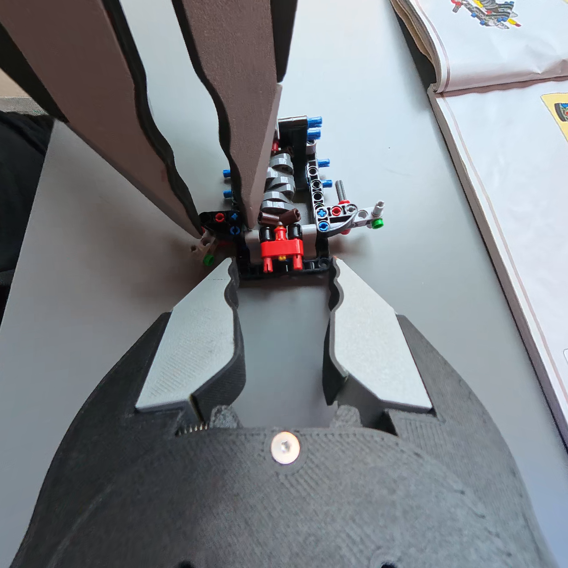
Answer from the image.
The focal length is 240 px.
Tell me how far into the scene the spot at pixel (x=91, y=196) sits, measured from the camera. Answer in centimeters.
16.2
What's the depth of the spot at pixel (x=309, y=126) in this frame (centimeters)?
13.7
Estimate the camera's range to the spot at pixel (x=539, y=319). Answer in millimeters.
143
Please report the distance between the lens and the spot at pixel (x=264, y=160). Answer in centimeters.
10.3
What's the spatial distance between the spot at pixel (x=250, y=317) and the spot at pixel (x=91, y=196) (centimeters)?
13.7
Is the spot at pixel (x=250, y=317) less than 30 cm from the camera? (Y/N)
Y
